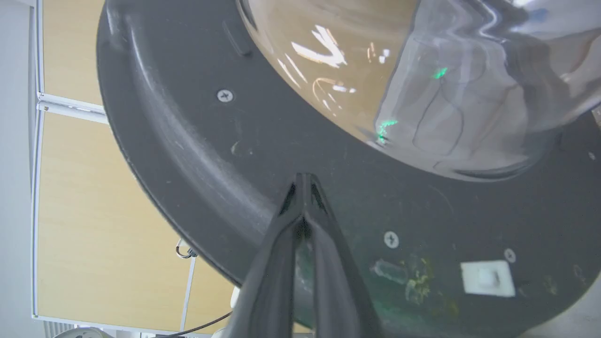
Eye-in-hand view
Check whether the distance from the camera to point (43,115) is below 0.29 m.
no
the depth at point (42,102)? A rough figure will do.
0.60 m
How much distance separates the camera from point (42,106)? A rough figure will do.
0.61 m
